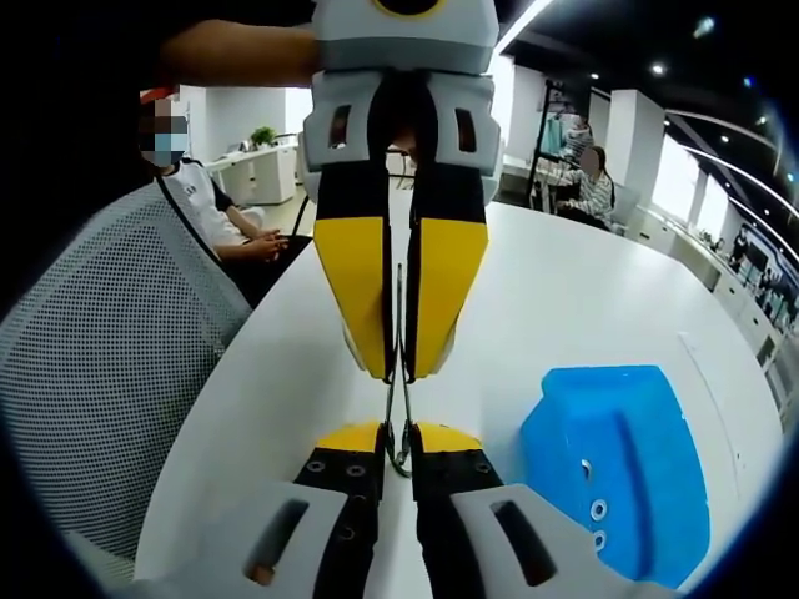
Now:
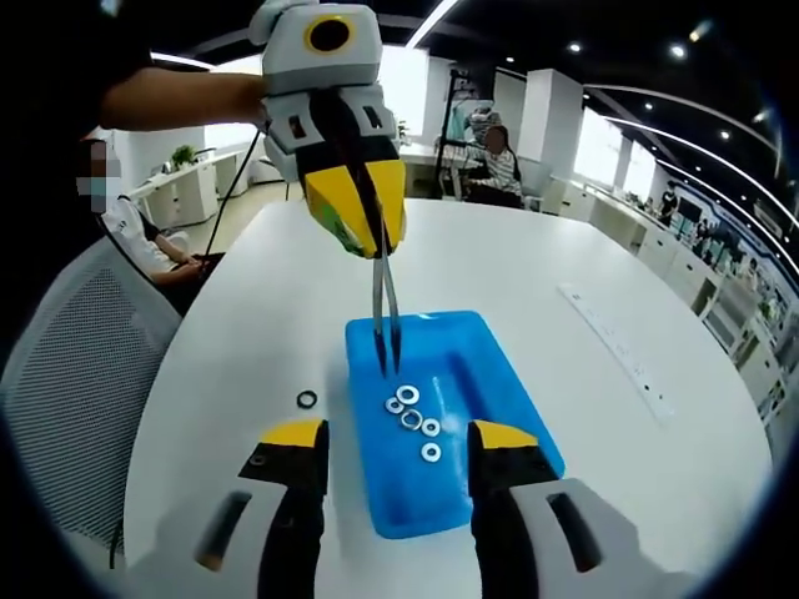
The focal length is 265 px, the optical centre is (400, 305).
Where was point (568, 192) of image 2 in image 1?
[648, 224]
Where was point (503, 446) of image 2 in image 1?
on the gripper
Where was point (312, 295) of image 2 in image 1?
hidden
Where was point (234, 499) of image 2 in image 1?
on the gripper
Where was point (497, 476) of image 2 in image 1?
on the gripper
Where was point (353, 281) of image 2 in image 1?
[494, 298]
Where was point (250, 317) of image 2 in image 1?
hidden
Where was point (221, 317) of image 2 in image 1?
[312, 320]
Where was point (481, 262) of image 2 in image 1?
[614, 296]
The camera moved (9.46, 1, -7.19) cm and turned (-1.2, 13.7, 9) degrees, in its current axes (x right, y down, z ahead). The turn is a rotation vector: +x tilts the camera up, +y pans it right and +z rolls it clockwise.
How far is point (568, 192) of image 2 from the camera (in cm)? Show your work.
In image 1: (648, 224)
Lens distortion: too large to triangulate
Estimated depth ≈ 258.8 cm
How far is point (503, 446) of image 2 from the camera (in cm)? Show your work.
In image 1: it moves with the camera, so can't triangulate
Estimated depth ≈ 8.1 cm
